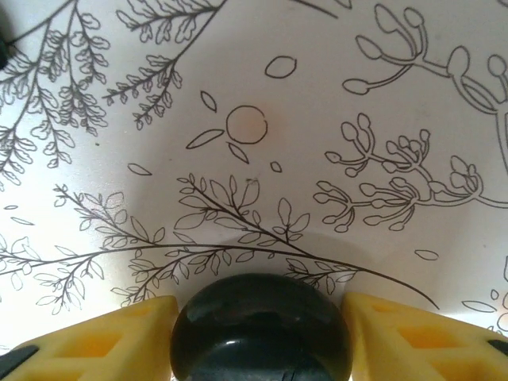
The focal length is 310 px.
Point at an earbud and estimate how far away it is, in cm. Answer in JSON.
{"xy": [262, 337], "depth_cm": 7.1}
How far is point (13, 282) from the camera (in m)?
0.092
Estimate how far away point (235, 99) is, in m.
0.065
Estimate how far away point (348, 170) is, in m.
0.072
